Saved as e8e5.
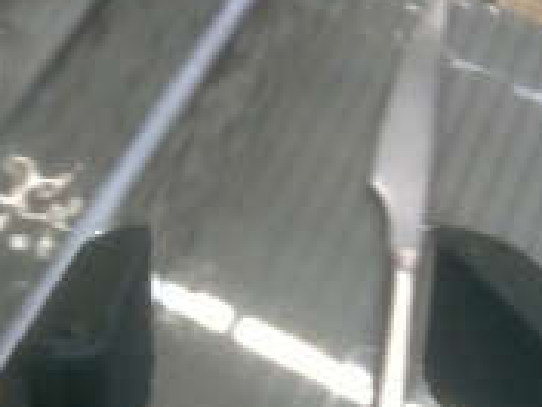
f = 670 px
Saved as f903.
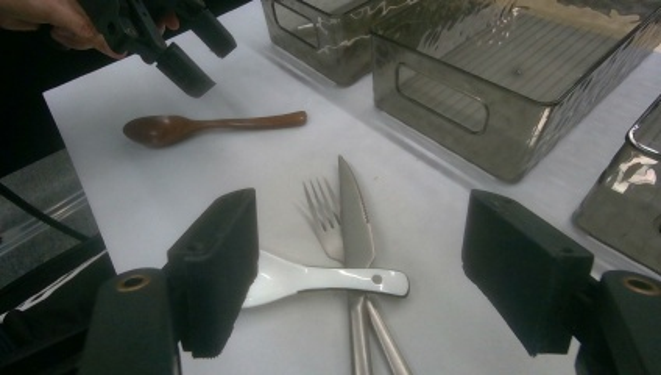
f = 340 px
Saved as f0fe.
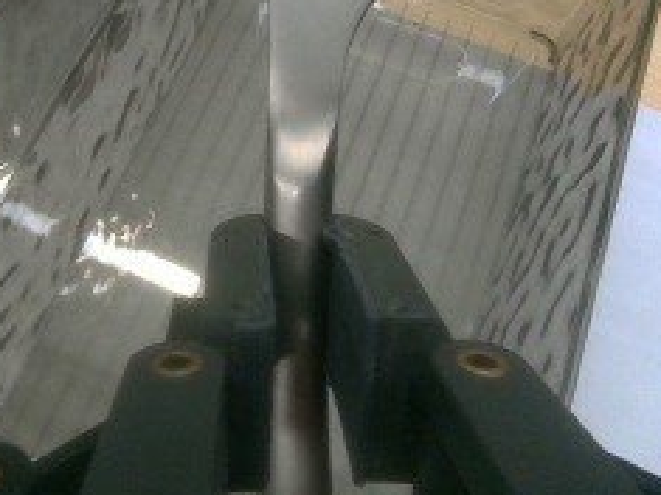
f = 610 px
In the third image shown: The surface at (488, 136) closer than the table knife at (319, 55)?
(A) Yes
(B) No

B

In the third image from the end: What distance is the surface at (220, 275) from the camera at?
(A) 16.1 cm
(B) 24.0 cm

B

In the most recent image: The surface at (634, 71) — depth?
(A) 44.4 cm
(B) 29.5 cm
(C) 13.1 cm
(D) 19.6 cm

D

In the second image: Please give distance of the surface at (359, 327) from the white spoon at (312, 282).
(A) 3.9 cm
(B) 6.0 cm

A

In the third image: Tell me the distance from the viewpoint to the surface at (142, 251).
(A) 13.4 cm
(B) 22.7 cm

B

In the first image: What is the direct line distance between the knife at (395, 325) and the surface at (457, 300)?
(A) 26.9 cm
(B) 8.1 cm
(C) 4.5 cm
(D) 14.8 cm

D

